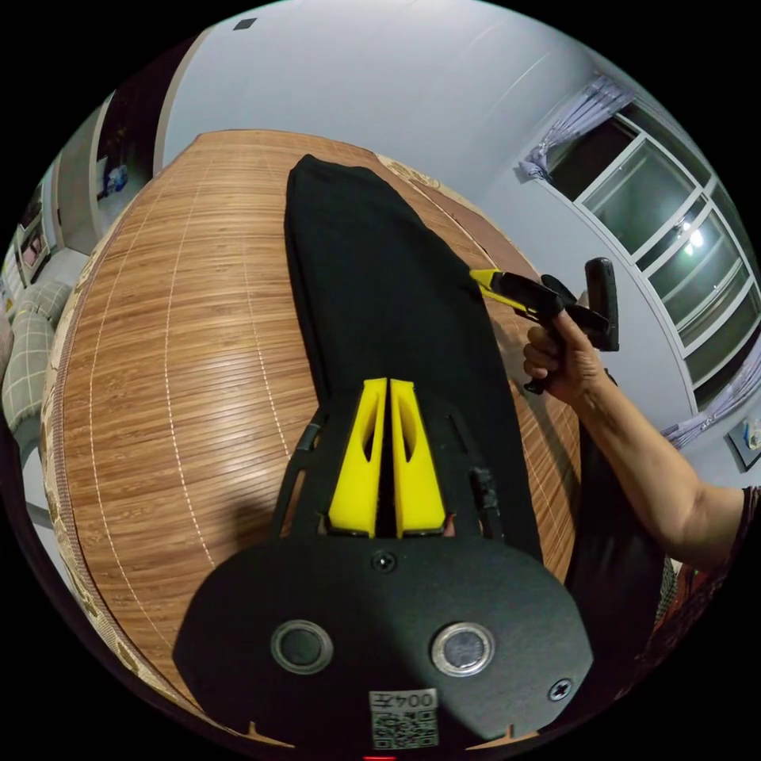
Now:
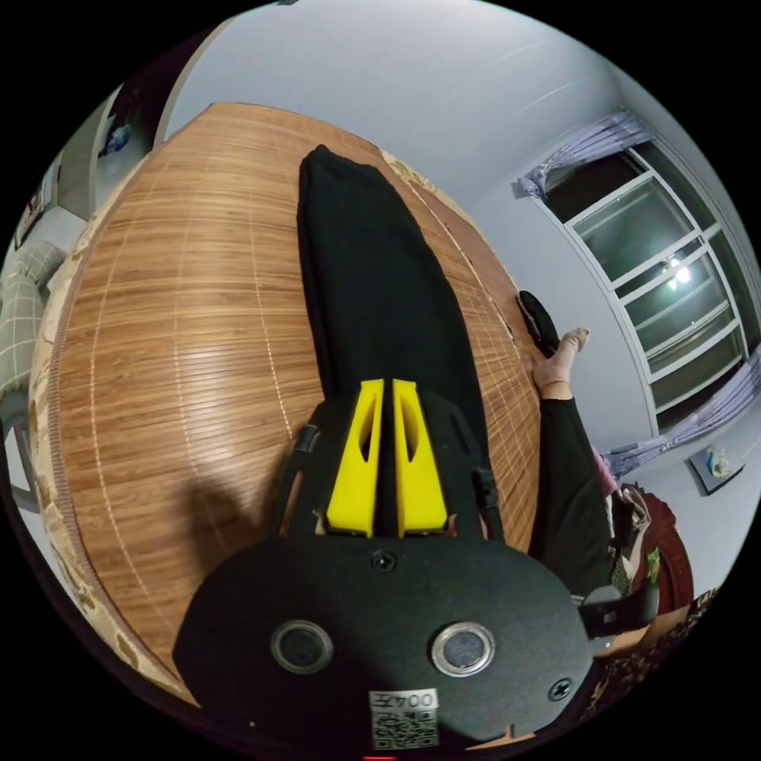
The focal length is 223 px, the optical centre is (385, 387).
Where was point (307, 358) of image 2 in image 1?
[301, 364]
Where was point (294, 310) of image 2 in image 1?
[288, 315]
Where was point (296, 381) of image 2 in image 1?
[293, 390]
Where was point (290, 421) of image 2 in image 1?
[285, 434]
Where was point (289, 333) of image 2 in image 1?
[284, 339]
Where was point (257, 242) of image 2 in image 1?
[249, 253]
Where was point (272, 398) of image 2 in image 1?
[266, 410]
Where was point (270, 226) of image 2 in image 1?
[262, 236]
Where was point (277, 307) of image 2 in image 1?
[270, 314]
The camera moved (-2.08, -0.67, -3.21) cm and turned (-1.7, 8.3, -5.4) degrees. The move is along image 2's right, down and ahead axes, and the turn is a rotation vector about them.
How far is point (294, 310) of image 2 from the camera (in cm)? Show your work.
Match in image 1: (288, 315)
Lens distortion: too large to triangulate
Depth by eye ~ 22.6 cm
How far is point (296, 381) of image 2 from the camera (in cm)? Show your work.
Match in image 1: (293, 390)
Lens distortion: small
Without the rotation = (293, 390) rotated by (1.7, -8.3, 5.4) degrees = (253, 372)
Parallax in x = 253 - 296 = -43 px
Pixels from centre = 253 - 385 = -132 px
Depth = (focal length * move right - pixels from centre * move ahead) / parallax = (223 * (-2.08) - (-132) * (-3.21)) / (-43) = (-463.84 - 423.72) / (-43) = -887.56 / (-43) = 20.6 cm
